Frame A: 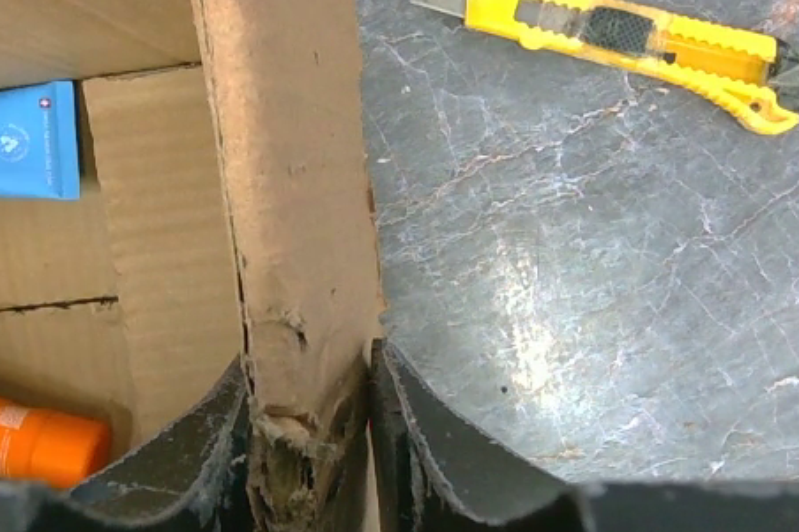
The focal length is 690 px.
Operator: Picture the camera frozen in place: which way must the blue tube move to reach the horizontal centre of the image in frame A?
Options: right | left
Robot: right
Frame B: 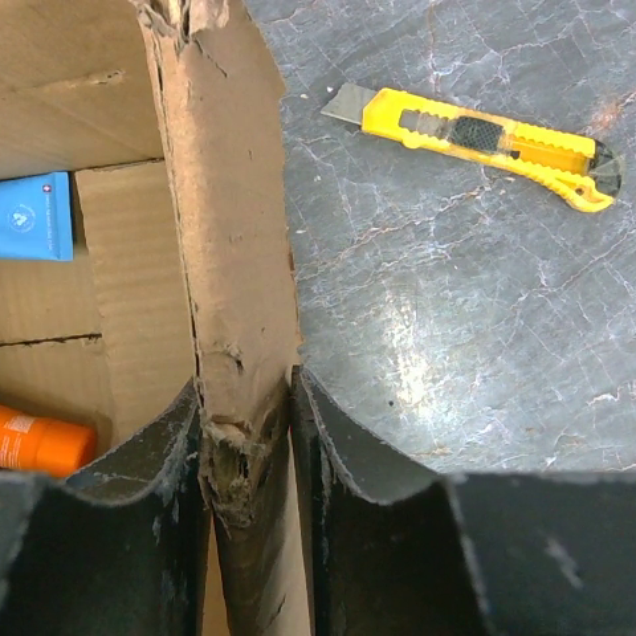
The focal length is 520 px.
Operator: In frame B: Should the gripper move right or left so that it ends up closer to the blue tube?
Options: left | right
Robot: left
